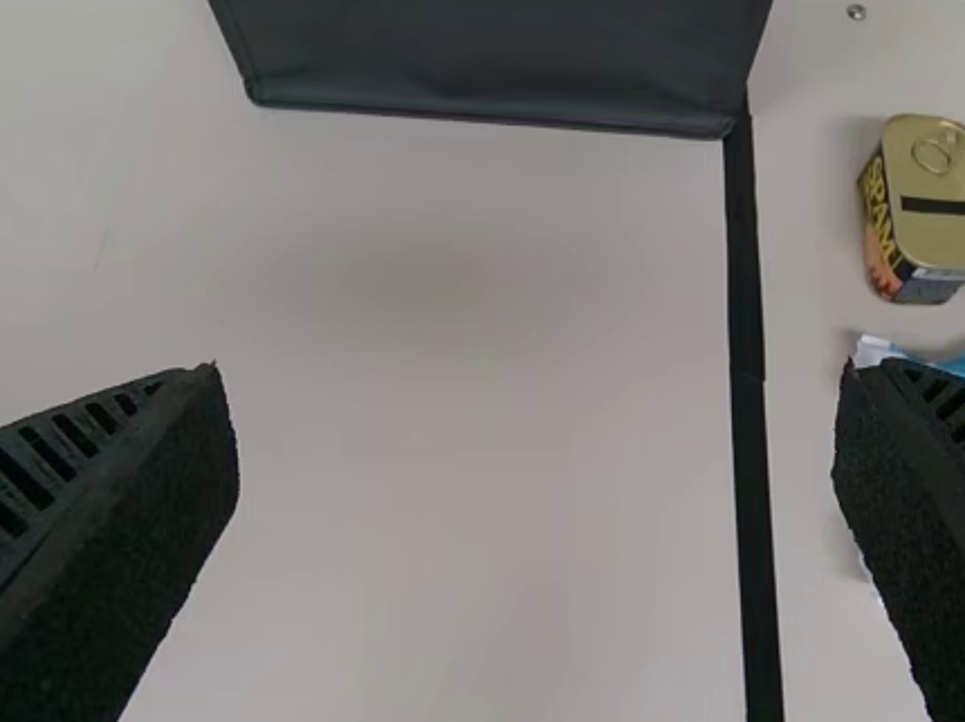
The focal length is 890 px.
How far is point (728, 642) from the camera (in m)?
0.416
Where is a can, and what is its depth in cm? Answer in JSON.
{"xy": [923, 184], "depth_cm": 48.2}
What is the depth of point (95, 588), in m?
0.081
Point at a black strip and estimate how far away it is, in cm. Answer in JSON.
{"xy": [739, 153], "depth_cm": 53.6}
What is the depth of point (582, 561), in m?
0.427
